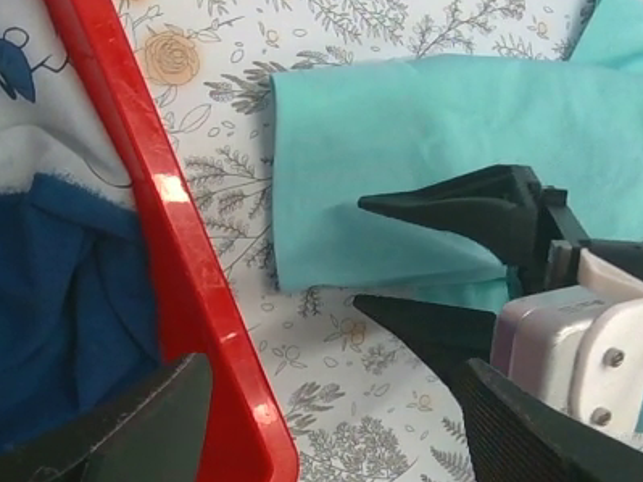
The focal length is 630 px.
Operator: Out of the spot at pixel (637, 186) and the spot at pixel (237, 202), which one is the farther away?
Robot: Looking at the spot at pixel (637, 186) and the spot at pixel (237, 202), the one further back is the spot at pixel (637, 186).
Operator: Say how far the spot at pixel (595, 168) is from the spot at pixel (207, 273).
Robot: distance from the spot at pixel (595, 168) to the spot at pixel (207, 273) is roughly 29 cm
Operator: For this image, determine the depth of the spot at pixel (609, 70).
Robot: Along the camera's viewing axis, the spot at pixel (609, 70) is 44 cm out.
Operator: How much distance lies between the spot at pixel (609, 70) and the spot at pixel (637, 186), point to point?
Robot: A string stretched from the spot at pixel (609, 70) to the spot at pixel (637, 186) would measure 8 cm.
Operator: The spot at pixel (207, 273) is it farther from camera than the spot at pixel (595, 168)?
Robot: no
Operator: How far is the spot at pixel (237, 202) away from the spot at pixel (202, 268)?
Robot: The distance separating the spot at pixel (237, 202) and the spot at pixel (202, 268) is roughly 9 cm.
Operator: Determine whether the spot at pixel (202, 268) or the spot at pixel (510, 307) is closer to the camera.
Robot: Between the spot at pixel (510, 307) and the spot at pixel (202, 268), the nearer to the camera turns out to be the spot at pixel (510, 307).
